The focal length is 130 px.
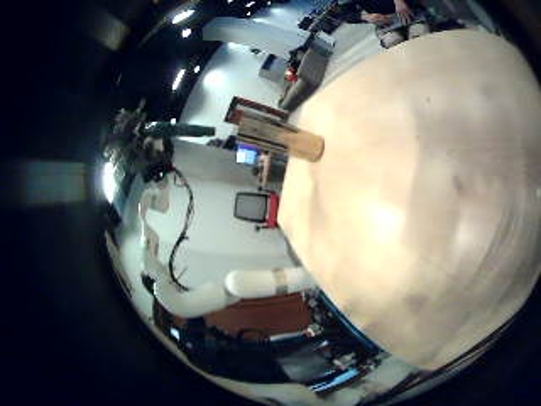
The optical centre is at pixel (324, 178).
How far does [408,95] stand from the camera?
20.7cm

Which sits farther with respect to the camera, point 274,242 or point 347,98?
point 274,242

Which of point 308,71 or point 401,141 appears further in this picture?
point 308,71

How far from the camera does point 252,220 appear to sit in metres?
1.76

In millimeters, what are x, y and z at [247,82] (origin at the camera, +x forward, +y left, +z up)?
(2876, 2381, 2971)

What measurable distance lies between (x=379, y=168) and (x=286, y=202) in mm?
531

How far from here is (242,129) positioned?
0.30 metres

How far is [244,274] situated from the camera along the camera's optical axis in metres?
0.30

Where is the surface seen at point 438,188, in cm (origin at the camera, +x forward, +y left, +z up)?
(15.0, -17.1, -1.5)

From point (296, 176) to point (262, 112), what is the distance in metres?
4.05

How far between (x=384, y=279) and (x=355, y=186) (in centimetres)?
20.5

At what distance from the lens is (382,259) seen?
7.74 inches

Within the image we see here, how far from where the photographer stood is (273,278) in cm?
33.7

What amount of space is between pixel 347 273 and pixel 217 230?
2.06m

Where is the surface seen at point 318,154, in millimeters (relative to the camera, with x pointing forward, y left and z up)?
(435, 22, 83)

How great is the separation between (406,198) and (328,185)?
22.6 cm

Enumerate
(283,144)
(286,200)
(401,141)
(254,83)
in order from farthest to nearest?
1. (254,83)
2. (286,200)
3. (283,144)
4. (401,141)

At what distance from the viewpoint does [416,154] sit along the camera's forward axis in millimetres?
187

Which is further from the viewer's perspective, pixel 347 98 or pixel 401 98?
pixel 347 98

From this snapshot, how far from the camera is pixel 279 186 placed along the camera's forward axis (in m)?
2.46

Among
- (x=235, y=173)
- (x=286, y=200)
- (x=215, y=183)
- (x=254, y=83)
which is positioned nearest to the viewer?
(x=286, y=200)

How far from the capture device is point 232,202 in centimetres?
189.5

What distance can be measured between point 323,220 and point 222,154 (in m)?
2.58
